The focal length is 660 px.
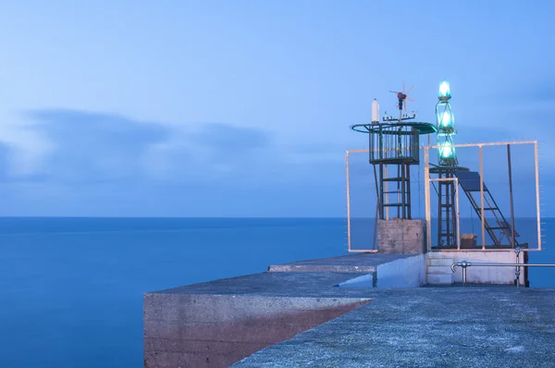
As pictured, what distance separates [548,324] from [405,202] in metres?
10.4

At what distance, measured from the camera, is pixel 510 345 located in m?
4.38

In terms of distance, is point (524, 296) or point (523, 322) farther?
point (524, 296)

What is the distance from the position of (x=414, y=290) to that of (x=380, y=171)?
8.57 meters

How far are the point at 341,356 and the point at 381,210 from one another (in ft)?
39.2

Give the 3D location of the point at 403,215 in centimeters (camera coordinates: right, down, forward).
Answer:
(290, 73, 1518)

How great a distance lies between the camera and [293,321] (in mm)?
6824

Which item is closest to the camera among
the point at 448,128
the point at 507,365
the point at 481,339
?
the point at 507,365

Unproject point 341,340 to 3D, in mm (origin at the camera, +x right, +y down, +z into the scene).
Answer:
(442, 1078, 4547)

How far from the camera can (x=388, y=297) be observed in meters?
6.83

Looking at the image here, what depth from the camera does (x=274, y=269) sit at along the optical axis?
1053 centimetres

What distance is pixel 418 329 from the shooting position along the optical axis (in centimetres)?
495

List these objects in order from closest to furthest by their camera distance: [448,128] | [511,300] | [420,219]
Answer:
[511,300] → [420,219] → [448,128]

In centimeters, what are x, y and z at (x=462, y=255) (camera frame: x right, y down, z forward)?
(421, 164, 1509)

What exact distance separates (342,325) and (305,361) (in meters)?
1.36

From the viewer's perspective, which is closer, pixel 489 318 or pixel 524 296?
pixel 489 318

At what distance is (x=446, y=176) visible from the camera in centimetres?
2127

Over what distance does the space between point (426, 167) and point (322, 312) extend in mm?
9784

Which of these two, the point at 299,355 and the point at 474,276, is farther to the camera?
the point at 474,276

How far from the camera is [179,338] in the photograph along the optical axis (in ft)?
23.9

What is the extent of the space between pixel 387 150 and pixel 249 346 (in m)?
9.20

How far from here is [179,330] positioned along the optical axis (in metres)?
7.27

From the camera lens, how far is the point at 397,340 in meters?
4.52
